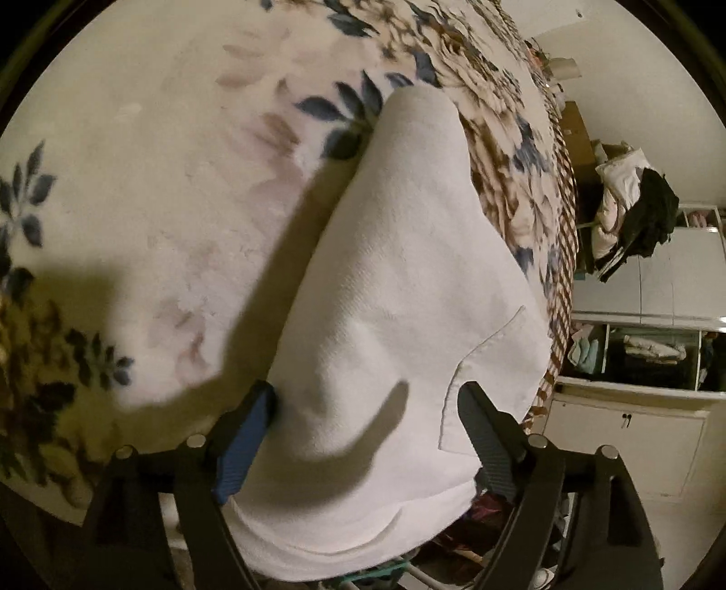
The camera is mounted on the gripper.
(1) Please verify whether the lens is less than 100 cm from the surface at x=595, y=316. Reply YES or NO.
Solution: NO
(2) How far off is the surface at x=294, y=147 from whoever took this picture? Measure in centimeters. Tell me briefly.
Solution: 10.8 cm from the camera.
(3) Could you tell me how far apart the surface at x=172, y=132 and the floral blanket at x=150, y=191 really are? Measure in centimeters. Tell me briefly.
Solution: About 2.6 cm apart.
